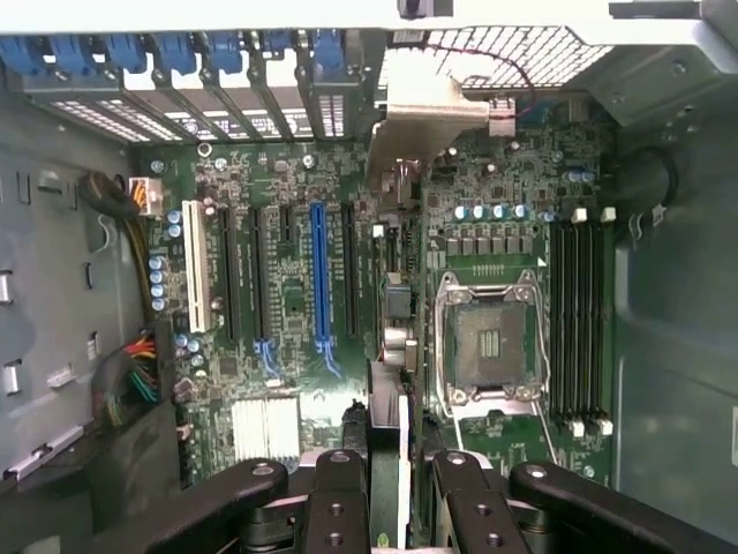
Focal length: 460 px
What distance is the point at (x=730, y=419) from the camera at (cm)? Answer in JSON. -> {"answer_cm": 22.2}
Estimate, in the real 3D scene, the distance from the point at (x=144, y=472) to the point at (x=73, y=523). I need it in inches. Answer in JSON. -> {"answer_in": 2.1}
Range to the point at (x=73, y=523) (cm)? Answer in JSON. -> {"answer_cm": 19.4}
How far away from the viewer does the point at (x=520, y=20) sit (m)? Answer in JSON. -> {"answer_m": 0.157}
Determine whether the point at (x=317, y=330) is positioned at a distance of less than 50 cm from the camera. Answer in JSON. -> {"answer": true}
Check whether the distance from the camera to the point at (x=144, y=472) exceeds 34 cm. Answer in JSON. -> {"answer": false}
